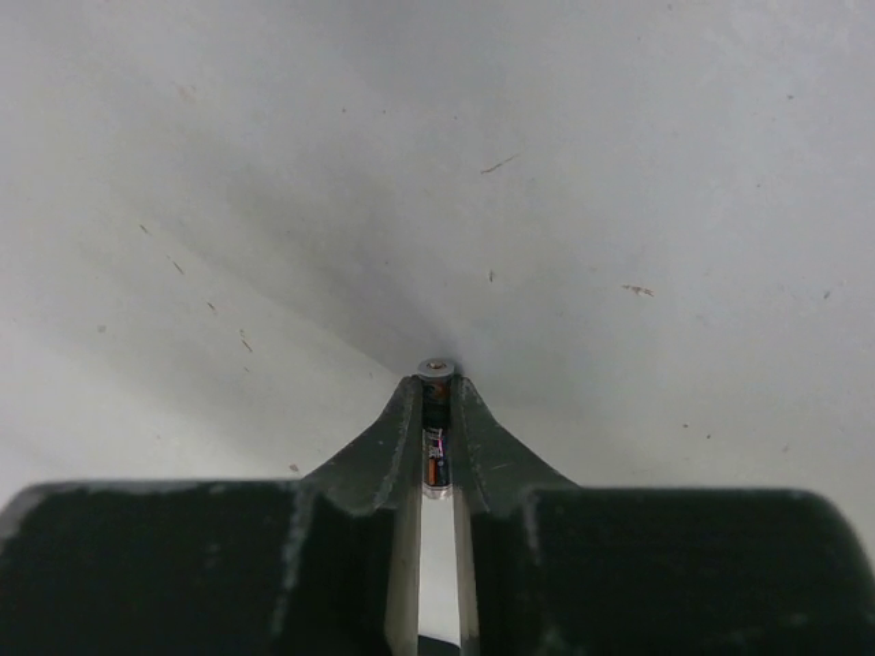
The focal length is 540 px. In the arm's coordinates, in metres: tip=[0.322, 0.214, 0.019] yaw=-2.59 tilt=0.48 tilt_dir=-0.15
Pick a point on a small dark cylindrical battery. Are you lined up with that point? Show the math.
Small dark cylindrical battery: at (435, 372)
Going straight down, the gripper lands at: (439, 392)
Error right in the picture ≈ 0.000 m
Error up in the picture ≈ 0.008 m
Picture right, in the arm's axes = (cos(yaw), sin(yaw)) = (cos(-2.59), sin(-2.59)) = (-0.852, -0.524)
Picture up, in the arm's axes = (-sin(yaw), cos(yaw)) = (0.524, -0.852)
Move = error right * picture right + error up * picture up = 0.000 * (-0.852, -0.524) + 0.008 * (0.524, -0.852) = (0.004, -0.007) m
Goal = tip + move = (0.322, 0.214) + (0.004, -0.007) = (0.326, 0.207) m
Distance to move = sqrt(0.004^2 + (-0.007)^2) = 0.008 m
Lined up (within 0.02 m)? 0.008 < 0.02, so yes
